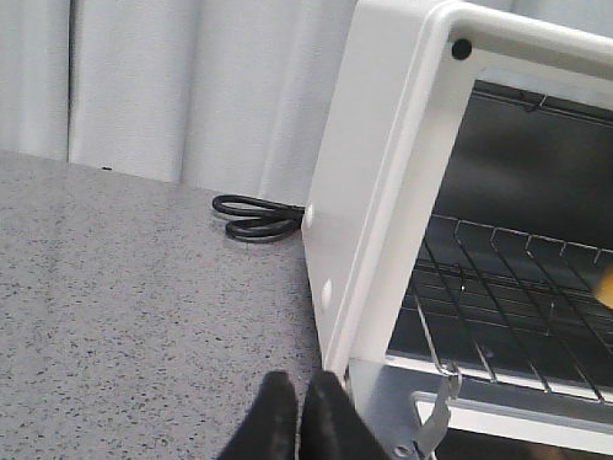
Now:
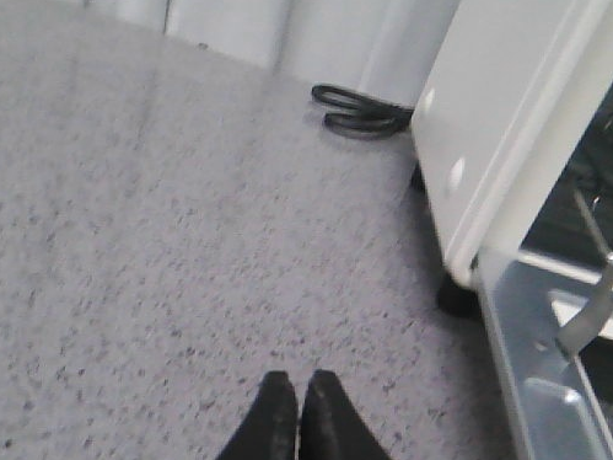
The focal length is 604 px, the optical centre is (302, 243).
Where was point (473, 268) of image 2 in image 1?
[346, 379]
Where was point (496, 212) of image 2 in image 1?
[359, 327]
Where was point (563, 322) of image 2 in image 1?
[422, 422]
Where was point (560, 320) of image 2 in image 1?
[420, 419]
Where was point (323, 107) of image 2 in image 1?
[225, 216]
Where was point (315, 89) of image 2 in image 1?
[215, 201]
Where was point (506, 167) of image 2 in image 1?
[358, 291]
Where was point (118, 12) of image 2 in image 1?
[21, 147]
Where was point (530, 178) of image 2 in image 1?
[380, 297]
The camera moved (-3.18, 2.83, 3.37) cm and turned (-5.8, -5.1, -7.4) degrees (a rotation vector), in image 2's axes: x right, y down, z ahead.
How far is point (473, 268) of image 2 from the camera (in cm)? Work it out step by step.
In image 1: (346, 379)
Lens distortion: small
Without the rotation = (346, 379) rotated by (5.8, 5.1, 7.4) degrees = (385, 325)
Disparity in x = 385 − 473 = -88 px
Pixels from centre = 385 − 302 = 83 px
Depth = (focal length × move right − pixels from centre × move ahead) ÷ disparity = (604 × (-3.18) − 83 × 3.37) ÷ (-88) = (-1920.72 − 279.71) ÷ (-88) = -2200.43 ÷ (-88) = 25.0 cm
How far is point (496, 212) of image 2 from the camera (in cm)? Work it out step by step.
In image 1: (359, 327)
Lens distortion: small
Without the rotation = (359, 327) rotated by (5.8, 5.1, 7.4) degrees = (405, 276)
Disparity in x = 405 − 496 = -91 px
Pixels from centre = 405 − 302 = 103 px
Depth = (focal length × move right − pixels from centre × move ahead) ÷ disparity = (604 × (-3.18) − 103 × 3.37) ÷ (-91) = (-1920.72 − 347.11) ÷ (-91) = -2267.83 ÷ (-91) = 24.9 cm
